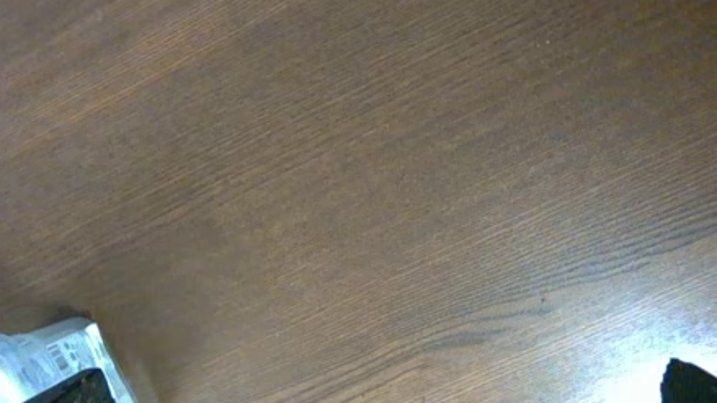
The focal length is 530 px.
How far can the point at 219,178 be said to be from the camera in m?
0.386

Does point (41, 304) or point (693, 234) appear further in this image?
point (41, 304)

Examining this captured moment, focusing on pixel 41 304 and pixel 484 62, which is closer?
pixel 484 62

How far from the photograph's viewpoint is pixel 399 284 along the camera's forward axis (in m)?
0.379

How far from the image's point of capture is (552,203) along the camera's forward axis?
0.369 metres

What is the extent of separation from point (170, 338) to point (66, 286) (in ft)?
0.290

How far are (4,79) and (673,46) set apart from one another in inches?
19.00

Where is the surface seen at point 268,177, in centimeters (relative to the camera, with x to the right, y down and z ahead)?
(-6.5, -1.8, 38.3)

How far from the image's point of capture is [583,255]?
1.209ft

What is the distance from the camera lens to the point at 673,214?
36.3 centimetres

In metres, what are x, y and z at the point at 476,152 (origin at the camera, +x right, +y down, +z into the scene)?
(0.083, -0.034, 0.372)

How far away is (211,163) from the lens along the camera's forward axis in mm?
386

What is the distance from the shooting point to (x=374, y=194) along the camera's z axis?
0.378m

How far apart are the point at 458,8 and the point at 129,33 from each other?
0.237 m

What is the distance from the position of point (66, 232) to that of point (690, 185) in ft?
1.477

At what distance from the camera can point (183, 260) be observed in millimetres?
390

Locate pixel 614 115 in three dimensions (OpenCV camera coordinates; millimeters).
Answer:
(178, -60, 364)

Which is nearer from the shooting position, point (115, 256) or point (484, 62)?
point (484, 62)

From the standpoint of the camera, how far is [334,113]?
37.8 cm

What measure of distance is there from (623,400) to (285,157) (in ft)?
0.973

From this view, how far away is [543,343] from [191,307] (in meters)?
0.255
